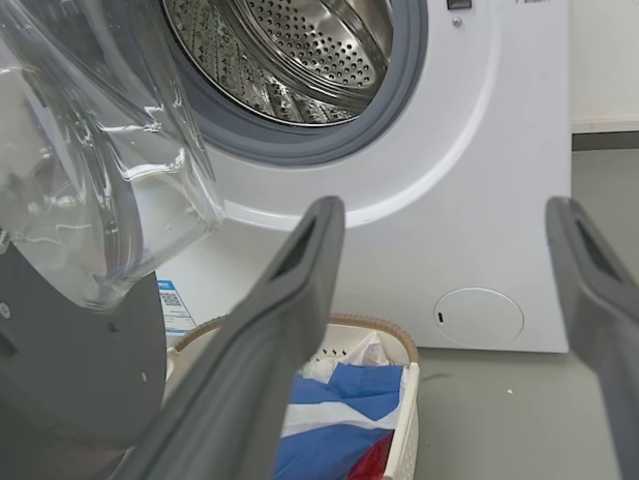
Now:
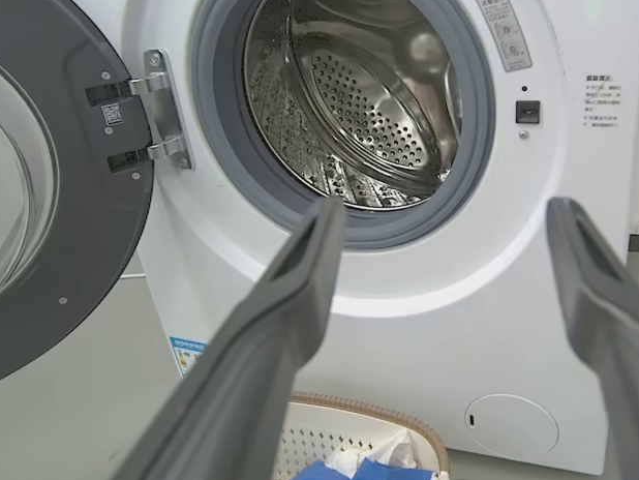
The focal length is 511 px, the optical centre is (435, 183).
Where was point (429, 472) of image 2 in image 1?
[401, 366]
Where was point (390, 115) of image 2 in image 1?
[332, 34]
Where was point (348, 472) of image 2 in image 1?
[324, 378]
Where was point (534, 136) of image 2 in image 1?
[467, 22]
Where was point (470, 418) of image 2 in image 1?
[439, 315]
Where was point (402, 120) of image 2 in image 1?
[346, 38]
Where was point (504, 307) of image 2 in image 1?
[457, 204]
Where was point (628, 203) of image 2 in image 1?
[566, 82]
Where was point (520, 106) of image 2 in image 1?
out of view
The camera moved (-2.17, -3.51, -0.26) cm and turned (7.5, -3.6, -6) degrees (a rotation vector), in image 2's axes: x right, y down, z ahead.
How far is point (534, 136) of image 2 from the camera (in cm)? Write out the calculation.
Same point in image 1: (467, 22)
Lens distortion: small
With the camera's turn undone = (467, 22) rotated by (-7.5, 3.6, 6) degrees = (511, 98)
Parallax in y = 98 - 136 = -38 px
Pixels from centre = 98 - 183 = -85 px
Depth = (focal length · move down - pixels from centre · move ahead) / parallax = (511 · (-3.51) - (-85) · (-0.26)) / (-38) = (-1793.61 - 22.1) / (-38) = -1815.71 / (-38) = 47.8 cm
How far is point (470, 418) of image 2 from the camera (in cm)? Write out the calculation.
Same point in image 1: (439, 315)
Lens distortion: small
With the camera's turn undone = (439, 315) rotated by (-7.5, 3.6, 6) degrees = (454, 391)
Parallax in y = 391 - 418 = -27 px
Pixels from centre = 391 - 183 = 208 px
Depth = (focal length · move down - pixels from centre · move ahead) / parallax = (511 · (-3.51) - 208 · (-0.26)) / (-27) = (-1793.61 - (-54.08)) / (-27) = -1739.53 / (-27) = 64.4 cm
